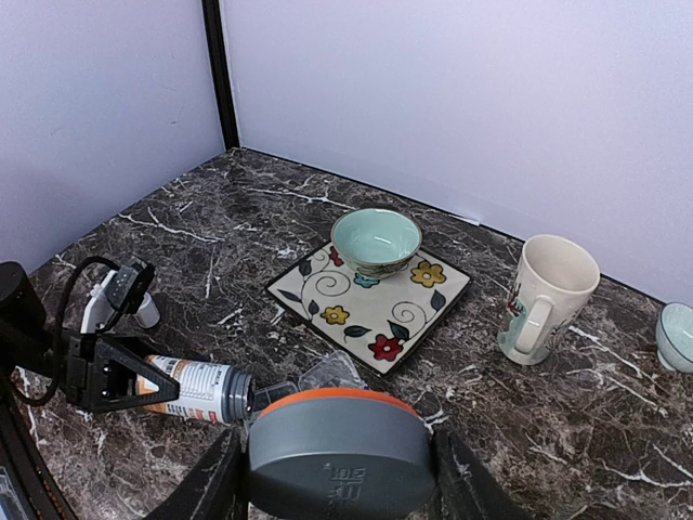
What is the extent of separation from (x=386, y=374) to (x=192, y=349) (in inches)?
9.53

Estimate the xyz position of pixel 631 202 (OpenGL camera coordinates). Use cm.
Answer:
(45.8, 9.1, -44.5)

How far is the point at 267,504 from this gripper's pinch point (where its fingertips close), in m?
0.025

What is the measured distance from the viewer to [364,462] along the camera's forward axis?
7.2 cm

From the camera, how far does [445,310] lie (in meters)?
0.452

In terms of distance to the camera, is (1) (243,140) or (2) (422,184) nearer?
(2) (422,184)

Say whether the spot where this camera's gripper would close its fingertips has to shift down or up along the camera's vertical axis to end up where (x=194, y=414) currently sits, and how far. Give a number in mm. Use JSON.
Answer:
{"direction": "down", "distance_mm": 80}

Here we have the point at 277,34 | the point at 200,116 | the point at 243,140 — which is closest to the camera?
the point at 277,34

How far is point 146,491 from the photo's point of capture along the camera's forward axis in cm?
29.6

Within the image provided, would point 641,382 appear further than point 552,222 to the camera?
No

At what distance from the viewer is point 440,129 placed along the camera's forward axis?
0.594 meters

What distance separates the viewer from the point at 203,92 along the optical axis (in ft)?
2.674

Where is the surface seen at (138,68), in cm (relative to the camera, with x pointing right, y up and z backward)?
(-42.6, 41.1, -64.5)

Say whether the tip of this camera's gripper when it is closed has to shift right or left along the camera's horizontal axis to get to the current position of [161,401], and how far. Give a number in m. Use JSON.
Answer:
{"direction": "left", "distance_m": 0.148}

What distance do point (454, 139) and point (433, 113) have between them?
0.186ft

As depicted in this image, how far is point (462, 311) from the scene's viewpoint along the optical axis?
0.474 metres

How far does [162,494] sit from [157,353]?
0.149m

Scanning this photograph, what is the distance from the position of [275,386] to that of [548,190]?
0.505m

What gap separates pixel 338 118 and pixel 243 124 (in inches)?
12.21

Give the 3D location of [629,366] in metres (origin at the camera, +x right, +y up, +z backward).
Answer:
(0.396, -0.143, -0.379)

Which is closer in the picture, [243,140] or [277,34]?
[277,34]

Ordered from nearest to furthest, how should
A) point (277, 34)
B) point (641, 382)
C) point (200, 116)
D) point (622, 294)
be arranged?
1. point (641, 382)
2. point (622, 294)
3. point (277, 34)
4. point (200, 116)

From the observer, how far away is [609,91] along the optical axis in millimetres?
388

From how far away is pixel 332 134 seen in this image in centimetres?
74.2

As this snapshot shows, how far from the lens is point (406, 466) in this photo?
0.074 meters

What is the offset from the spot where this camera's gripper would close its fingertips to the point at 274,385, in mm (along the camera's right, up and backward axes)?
(-71, -89, -307)

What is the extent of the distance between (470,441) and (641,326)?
345 mm
